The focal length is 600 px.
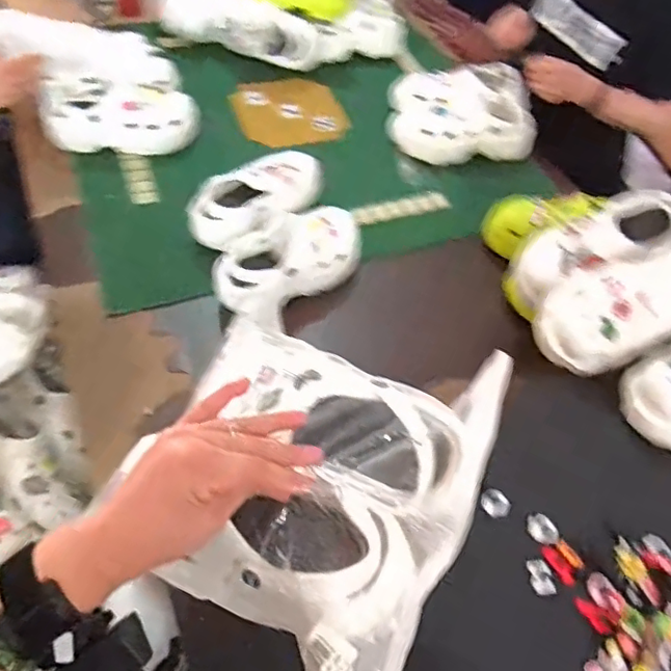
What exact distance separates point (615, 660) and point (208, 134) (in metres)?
1.11

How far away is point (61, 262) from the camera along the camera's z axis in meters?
1.10

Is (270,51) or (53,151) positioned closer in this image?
(53,151)

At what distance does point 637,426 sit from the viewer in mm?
715

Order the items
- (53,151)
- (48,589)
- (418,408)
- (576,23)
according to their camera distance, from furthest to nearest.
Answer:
(576,23) > (53,151) > (418,408) > (48,589)

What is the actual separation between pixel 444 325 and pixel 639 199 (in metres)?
0.32

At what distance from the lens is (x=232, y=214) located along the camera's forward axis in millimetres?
952

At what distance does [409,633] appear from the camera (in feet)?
1.30

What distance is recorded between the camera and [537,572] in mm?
626

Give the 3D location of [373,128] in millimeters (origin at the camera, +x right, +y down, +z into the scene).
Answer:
(87, -476, 1377)

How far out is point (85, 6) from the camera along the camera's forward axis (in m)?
1.40

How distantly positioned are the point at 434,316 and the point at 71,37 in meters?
0.82

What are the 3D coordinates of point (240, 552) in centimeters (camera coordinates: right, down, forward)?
(-6.4, 14.7, 40.5)

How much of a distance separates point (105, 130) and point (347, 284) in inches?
20.59

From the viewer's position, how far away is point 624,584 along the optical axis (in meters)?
0.62

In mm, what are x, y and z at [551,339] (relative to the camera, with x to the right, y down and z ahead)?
(286, 5, 796)

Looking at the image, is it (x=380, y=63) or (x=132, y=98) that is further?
(x=380, y=63)

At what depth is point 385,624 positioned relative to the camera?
389mm

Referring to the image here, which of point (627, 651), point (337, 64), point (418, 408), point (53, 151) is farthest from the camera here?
point (337, 64)

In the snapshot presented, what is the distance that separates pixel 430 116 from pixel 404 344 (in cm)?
53.1

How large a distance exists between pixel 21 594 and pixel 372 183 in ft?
3.96

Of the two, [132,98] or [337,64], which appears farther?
[337,64]

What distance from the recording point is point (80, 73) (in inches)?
43.34
